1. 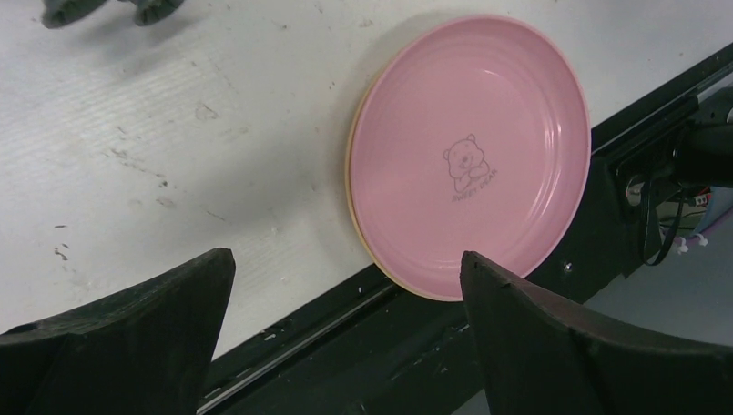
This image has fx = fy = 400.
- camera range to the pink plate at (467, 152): 30.3 cm
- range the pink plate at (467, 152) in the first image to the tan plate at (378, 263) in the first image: 11.1 cm
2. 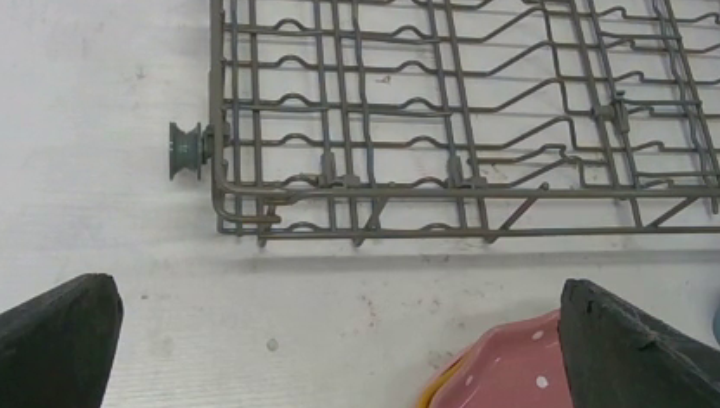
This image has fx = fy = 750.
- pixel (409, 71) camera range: 51.7 cm
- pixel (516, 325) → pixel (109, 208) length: 23.9 cm
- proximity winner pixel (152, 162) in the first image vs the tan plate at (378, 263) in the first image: pixel (152, 162) in the first image
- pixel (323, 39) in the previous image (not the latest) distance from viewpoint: 25.8 cm
